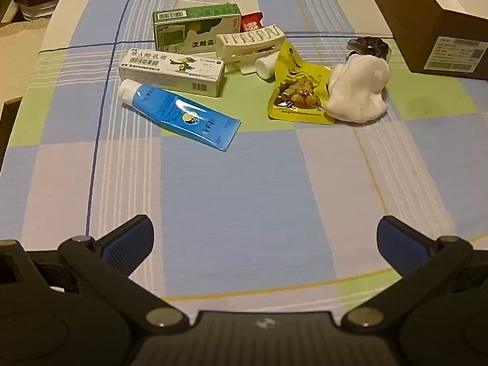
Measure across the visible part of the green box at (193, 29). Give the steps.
True span ≈ 11.3 cm
Edges: (154, 35), (240, 24)
Apparent span = √((240 - 154)² + (35 - 24)²) = 87 px
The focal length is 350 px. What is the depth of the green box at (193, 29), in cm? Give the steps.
Distance = focal length × true span / apparent span = 350 × 11.3 / 87 = 45.5 cm
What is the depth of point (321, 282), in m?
0.282
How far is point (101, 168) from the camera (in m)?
0.325
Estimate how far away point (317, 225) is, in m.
0.316
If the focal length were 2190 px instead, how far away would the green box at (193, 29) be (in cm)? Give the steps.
Distance = focal length × true span / apparent span = 2190 × 11.3 / 87 = 284.4 cm
